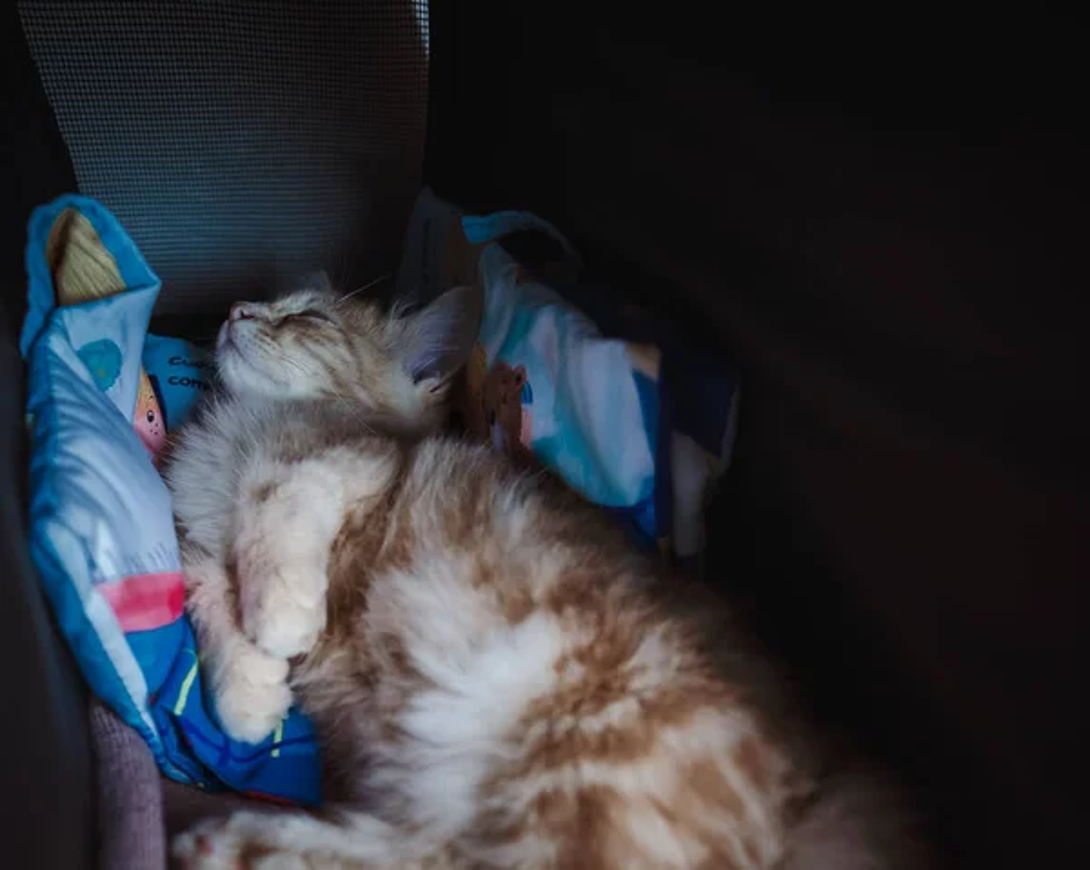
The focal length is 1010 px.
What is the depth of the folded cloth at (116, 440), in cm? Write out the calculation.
Edges: (47, 203), (215, 788)
Real size ~ 22.8 cm
Size in pixels = sqrt((215 - 47)**2 + (788 - 203)**2) = 609 px
Distance = focal length * real size / size in pixels = 1010 * 22.8 / 609 = 37.8 cm
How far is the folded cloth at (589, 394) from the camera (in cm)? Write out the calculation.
Edges: (402, 260), (731, 457)
Real size ~ 14.8 cm
Size in pixels = sqrt((731 - 402)**2 + (457 - 260)**2) = 383 px
Distance = focal length * real size / size in pixels = 1010 * 14.8 / 383 = 39.0 cm
